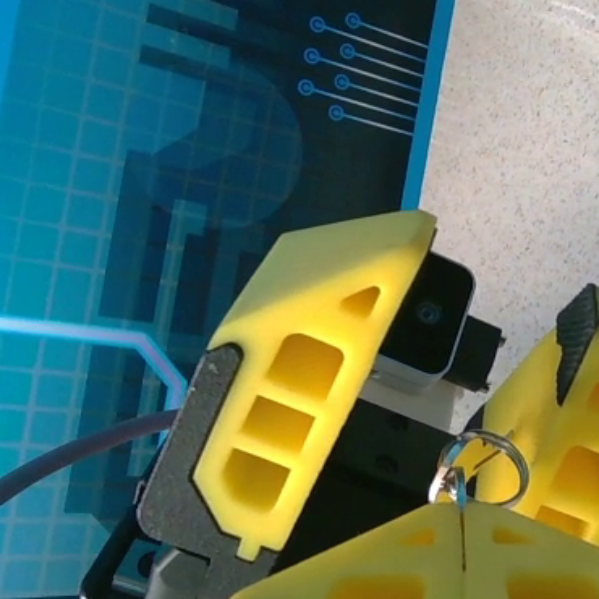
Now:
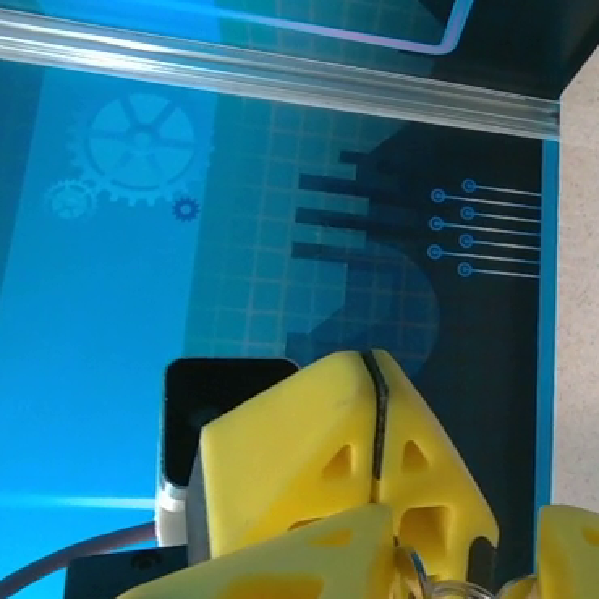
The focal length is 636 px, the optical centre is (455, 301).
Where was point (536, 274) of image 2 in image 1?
[410, 131]
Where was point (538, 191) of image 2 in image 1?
[425, 43]
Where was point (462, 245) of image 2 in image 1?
[336, 85]
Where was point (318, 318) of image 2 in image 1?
[165, 138]
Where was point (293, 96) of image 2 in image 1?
out of view
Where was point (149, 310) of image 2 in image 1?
out of view
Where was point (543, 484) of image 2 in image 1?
hidden
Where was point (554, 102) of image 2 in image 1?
out of view
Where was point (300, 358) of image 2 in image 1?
[140, 180]
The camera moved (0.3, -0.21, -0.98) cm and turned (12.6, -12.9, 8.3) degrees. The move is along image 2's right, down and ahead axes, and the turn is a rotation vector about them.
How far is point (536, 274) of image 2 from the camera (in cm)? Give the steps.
Same point in image 1: (410, 131)
Lens distortion: small
Corrected for the turn = (410, 131) rotated by (-12.6, 12.9, -8.3) degrees = (540, 272)
Disparity in x = 540 − 536 = 4 px, too small to triangulate
Depth by eye ≈ 80.6 cm
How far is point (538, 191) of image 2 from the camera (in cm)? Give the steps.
Same point in image 1: (425, 43)
Lens distortion: small
Corrected for the turn = (425, 43) rotated by (-12.6, 12.9, -8.3) degrees = (541, 190)
Disparity in x = 541 − 538 = 3 px, too small to triangulate
Depth by eye ≈ 82.9 cm
